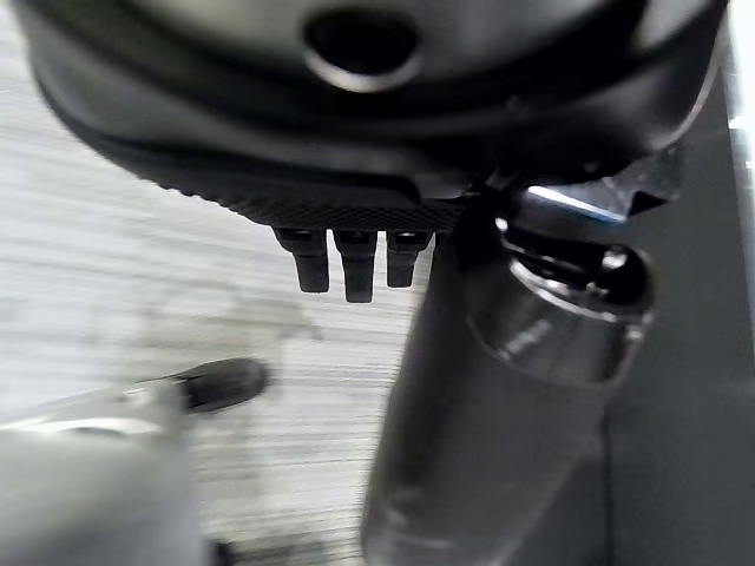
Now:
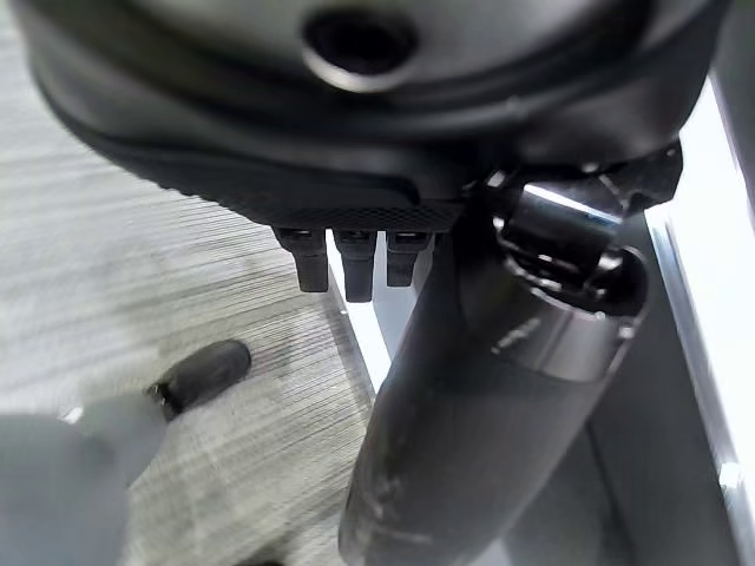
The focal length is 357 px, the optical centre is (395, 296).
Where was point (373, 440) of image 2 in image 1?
on the gripper
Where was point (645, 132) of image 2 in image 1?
on the gripper
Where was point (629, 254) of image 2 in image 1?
on the gripper
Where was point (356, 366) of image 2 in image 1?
hidden
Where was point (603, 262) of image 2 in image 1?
on the gripper
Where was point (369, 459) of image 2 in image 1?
on the gripper
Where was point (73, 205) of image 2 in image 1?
hidden
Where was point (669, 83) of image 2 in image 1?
on the gripper
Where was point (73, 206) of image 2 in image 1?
hidden
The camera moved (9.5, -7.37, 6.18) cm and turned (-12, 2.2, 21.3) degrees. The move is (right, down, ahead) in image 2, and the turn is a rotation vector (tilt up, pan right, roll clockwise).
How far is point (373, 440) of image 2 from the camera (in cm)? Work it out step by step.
In image 1: it moves with the camera, so can't triangulate
Depth ≈ 11.8 cm
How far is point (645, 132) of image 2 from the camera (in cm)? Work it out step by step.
In image 1: it moves with the camera, so can't triangulate
Depth ≈ 6.0 cm
